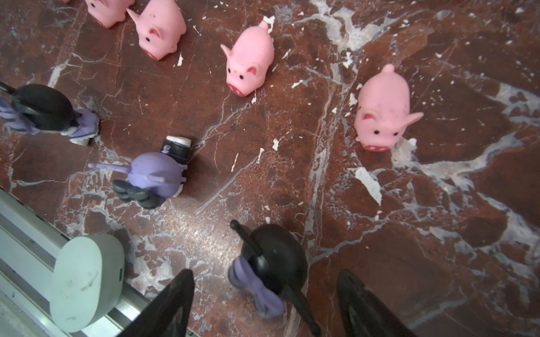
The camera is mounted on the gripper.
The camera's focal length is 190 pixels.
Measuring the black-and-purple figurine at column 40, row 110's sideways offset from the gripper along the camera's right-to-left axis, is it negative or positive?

positive

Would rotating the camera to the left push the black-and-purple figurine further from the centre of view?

no

